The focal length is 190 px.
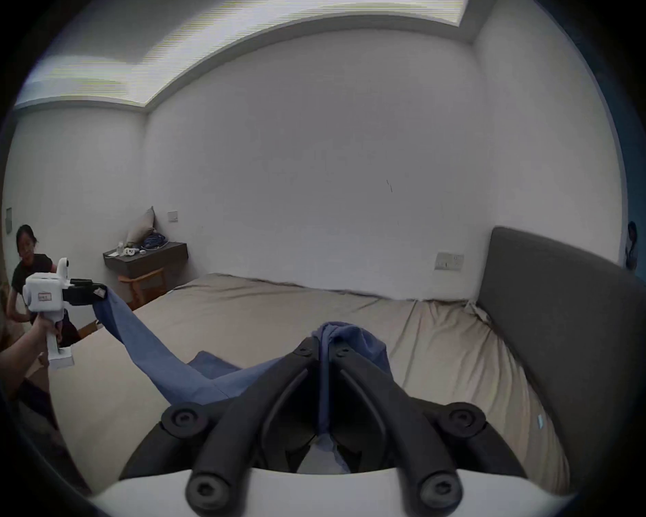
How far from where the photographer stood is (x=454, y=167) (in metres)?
0.835

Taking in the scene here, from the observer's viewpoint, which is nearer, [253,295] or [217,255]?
[253,295]

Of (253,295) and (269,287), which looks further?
(269,287)

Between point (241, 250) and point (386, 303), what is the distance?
103.1 cm

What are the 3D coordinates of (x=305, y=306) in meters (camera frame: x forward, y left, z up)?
(1.020, 0.094, -0.257)

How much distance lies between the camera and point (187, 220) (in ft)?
4.590

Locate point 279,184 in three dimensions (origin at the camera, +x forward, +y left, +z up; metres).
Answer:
(1.125, 0.270, 0.456)

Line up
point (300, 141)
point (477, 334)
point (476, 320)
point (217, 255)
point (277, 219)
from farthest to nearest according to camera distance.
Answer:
point (217, 255)
point (277, 219)
point (300, 141)
point (476, 320)
point (477, 334)

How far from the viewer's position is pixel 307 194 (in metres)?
1.098

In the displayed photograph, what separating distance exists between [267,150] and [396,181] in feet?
2.645

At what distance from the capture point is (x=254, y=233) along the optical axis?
1258 mm

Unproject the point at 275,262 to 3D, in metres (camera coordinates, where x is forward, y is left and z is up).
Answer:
(1.275, 0.318, -0.026)

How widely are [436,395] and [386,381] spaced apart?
0.620m

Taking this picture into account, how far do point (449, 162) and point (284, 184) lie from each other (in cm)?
97.1

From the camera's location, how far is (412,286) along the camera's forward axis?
1081mm

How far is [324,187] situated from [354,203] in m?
0.194

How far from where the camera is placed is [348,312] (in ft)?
3.167

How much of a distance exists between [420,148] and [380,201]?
0.390 meters

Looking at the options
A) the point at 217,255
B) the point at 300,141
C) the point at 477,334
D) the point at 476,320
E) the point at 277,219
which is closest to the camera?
the point at 477,334

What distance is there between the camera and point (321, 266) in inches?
47.07

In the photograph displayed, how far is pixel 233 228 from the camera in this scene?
4.238 feet

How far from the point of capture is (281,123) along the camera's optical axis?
101.1 cm

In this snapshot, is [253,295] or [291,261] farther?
[291,261]
